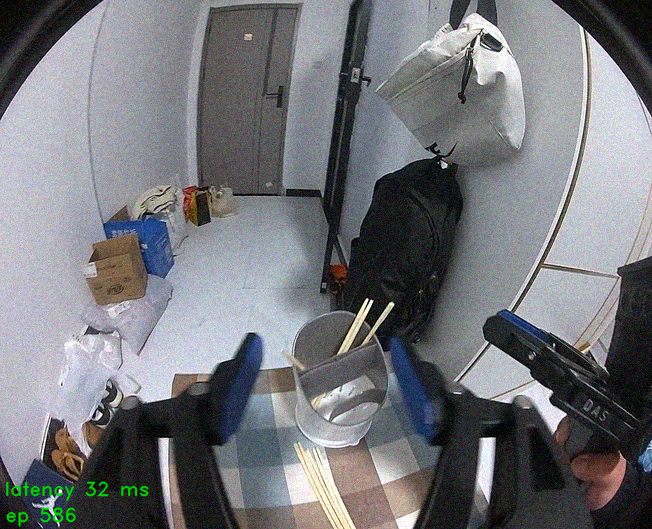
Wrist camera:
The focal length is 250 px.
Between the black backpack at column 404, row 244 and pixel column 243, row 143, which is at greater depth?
pixel column 243, row 143
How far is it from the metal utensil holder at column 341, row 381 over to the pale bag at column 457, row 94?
roughly 40.8 cm
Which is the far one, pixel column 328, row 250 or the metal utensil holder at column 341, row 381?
pixel column 328, row 250
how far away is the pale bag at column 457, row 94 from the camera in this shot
roughly 22.7 cm
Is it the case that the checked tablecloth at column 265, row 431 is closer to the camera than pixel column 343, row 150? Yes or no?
yes
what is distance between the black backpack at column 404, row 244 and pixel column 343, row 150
roughly 55.8 cm
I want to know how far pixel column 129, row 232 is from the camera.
roughly 89.7 cm
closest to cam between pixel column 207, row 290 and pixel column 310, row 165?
pixel column 207, row 290
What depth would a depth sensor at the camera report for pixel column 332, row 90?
roughly 177.7 cm
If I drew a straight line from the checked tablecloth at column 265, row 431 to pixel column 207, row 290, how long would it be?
roughly 98.2 cm
